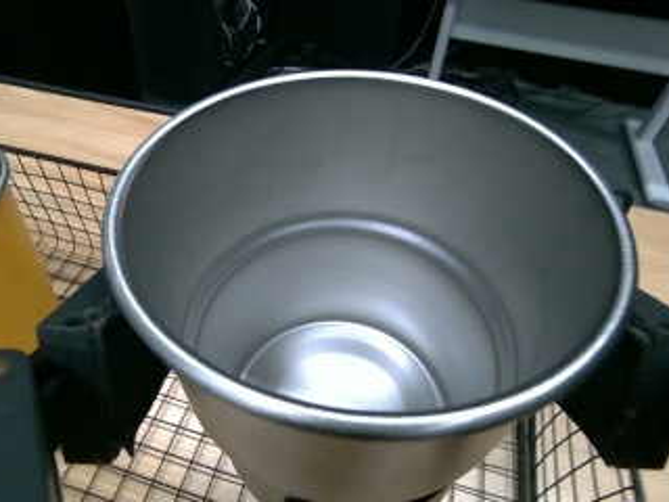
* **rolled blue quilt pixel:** not in view
